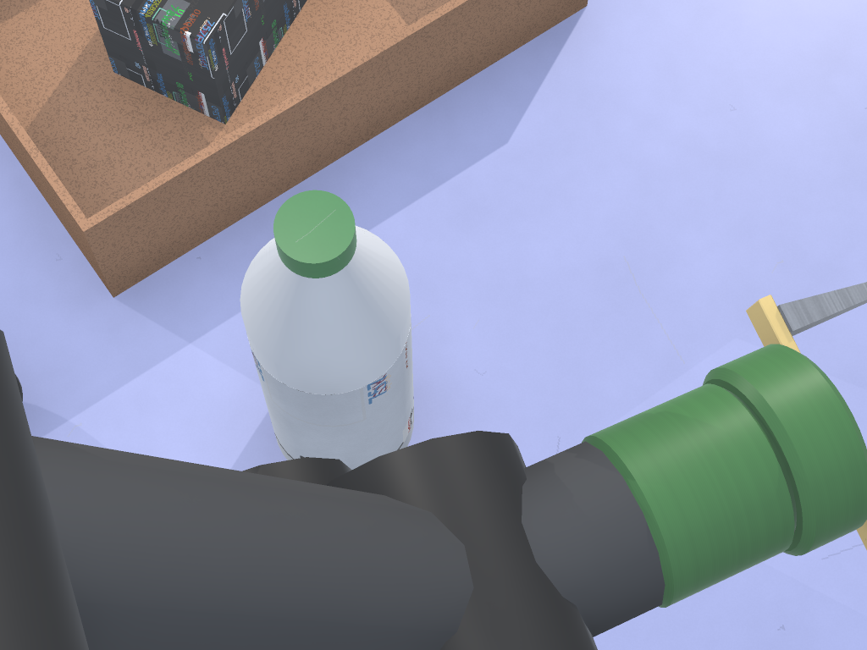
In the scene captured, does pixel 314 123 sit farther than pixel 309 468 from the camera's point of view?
Yes

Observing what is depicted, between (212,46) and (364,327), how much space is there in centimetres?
22.1

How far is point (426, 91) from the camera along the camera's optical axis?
83.6cm

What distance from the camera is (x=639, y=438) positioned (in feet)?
1.917

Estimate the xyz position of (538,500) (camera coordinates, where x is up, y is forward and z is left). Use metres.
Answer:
(-0.063, 0.571, -0.037)

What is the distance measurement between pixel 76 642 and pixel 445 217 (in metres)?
0.455

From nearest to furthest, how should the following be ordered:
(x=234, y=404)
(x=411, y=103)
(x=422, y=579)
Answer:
(x=422, y=579) → (x=234, y=404) → (x=411, y=103)

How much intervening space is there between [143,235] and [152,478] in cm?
33.4

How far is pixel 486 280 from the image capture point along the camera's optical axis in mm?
809

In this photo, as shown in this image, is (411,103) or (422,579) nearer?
(422,579)

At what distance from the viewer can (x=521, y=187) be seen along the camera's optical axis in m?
0.830

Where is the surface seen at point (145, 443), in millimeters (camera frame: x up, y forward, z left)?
(-58, 775, 139)

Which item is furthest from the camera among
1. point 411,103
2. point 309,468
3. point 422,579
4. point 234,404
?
point 411,103

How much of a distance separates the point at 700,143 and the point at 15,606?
54.1cm

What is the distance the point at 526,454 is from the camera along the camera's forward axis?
2.537 feet

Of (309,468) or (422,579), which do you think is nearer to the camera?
(422,579)

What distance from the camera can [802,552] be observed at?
23.79 inches

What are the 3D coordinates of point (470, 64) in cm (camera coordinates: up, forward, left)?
(13.7, 84.3, -1.9)

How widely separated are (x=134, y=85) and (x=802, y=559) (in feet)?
1.377

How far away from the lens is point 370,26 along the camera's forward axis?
0.864 meters

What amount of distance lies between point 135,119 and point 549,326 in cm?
24.4

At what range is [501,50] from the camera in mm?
852

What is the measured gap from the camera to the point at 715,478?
57.4 cm
